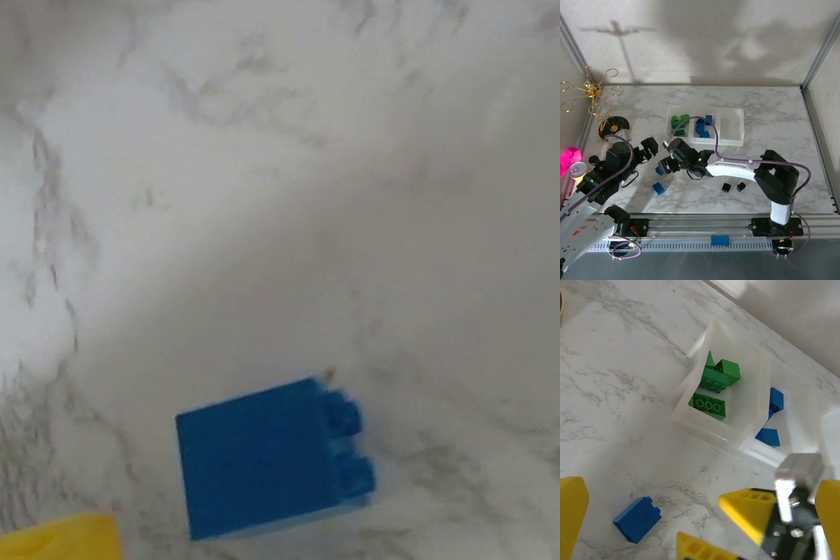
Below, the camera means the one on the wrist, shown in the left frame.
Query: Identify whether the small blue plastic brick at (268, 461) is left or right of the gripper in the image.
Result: left
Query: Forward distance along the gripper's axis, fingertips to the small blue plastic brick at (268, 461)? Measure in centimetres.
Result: 6.0
